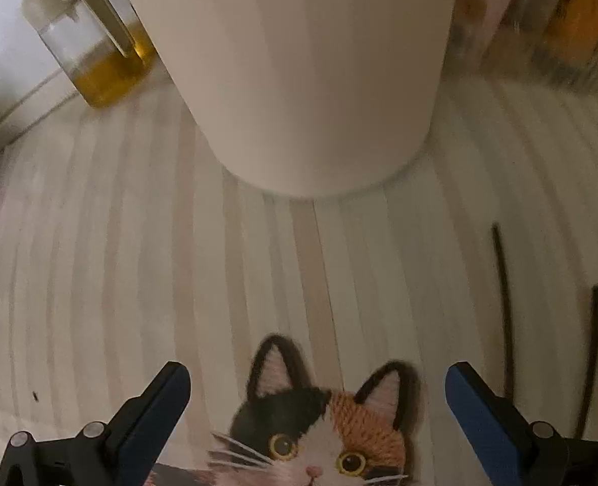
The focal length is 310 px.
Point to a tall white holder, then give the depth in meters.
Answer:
(304,56), 0.091 meters

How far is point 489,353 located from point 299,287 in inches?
4.92

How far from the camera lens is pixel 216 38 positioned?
0.08m

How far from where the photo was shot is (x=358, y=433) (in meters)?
0.15

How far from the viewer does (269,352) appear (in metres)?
0.17

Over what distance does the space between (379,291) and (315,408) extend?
78mm

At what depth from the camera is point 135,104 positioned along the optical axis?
265mm

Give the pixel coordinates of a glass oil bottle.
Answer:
(96, 47)

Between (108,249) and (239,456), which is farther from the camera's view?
(108,249)

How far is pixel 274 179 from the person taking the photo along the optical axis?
0.577ft

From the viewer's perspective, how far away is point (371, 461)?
0.14 metres

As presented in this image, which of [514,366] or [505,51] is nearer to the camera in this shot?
[514,366]

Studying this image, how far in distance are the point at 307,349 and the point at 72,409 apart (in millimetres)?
204

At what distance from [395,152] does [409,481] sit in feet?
0.64

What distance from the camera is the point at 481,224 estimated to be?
0.586ft

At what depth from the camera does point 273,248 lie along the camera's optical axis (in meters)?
0.19

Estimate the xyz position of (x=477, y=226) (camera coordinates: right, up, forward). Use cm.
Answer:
(11.7, 1.4, 17.8)

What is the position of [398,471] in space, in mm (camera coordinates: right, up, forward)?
(58, -132, 136)
